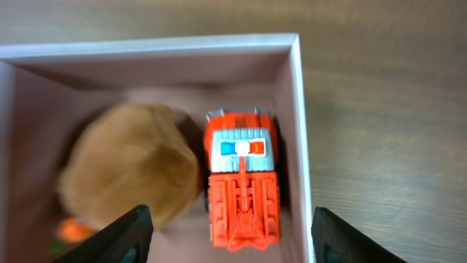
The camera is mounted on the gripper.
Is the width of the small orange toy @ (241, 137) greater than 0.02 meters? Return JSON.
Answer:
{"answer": true}
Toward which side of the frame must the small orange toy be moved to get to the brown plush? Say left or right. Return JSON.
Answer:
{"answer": "left"}
